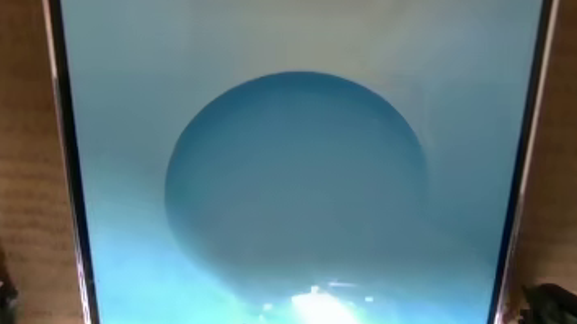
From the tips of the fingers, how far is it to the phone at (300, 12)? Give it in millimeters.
55
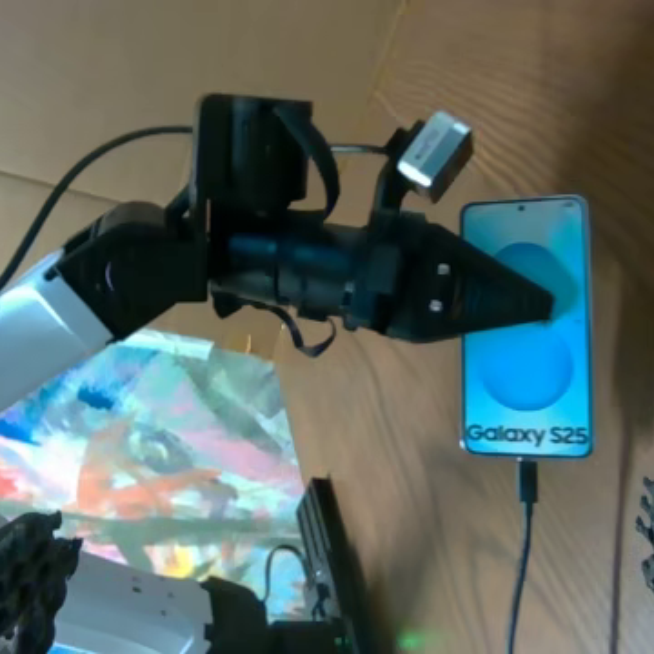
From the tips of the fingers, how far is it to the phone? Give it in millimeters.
240
